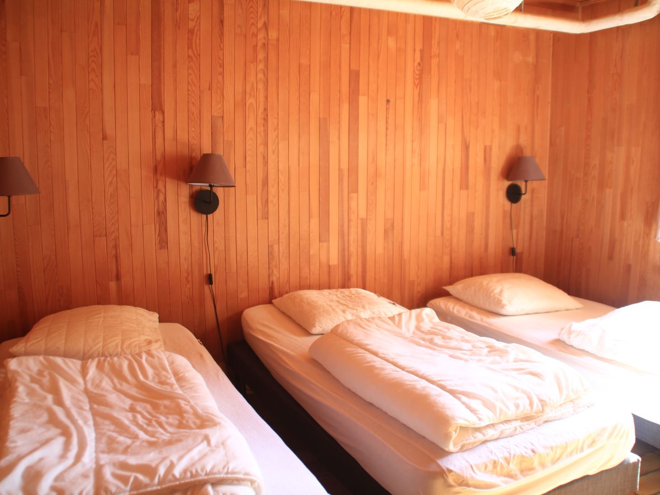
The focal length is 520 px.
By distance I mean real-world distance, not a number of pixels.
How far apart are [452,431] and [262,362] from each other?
53.8 inches

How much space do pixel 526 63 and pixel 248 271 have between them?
2.56m

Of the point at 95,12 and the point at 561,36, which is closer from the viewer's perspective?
the point at 95,12

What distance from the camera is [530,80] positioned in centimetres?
385

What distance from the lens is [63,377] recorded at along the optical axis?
1805mm

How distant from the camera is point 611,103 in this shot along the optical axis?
3.52 metres

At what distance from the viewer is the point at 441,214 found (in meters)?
3.65

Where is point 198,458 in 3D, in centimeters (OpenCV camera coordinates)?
(-34, 54, 132)

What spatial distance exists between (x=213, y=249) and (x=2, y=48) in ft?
4.71

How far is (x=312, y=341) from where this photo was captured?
105 inches

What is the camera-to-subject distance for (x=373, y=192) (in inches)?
135

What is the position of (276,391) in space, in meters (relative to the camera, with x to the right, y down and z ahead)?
(-0.25, 0.67, 2.41)

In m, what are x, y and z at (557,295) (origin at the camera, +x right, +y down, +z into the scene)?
(1.46, 0.31, 3.30)

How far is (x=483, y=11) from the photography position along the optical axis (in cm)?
188

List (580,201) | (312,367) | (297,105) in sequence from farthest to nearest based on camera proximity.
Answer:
(580,201) > (297,105) > (312,367)

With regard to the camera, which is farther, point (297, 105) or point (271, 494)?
point (297, 105)

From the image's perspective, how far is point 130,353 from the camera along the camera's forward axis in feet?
7.12

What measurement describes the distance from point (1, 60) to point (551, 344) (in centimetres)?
308

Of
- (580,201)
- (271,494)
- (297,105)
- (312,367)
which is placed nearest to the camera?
(271,494)

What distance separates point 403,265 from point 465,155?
0.91 meters

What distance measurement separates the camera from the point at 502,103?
3.77 metres

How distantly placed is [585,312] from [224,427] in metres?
2.57
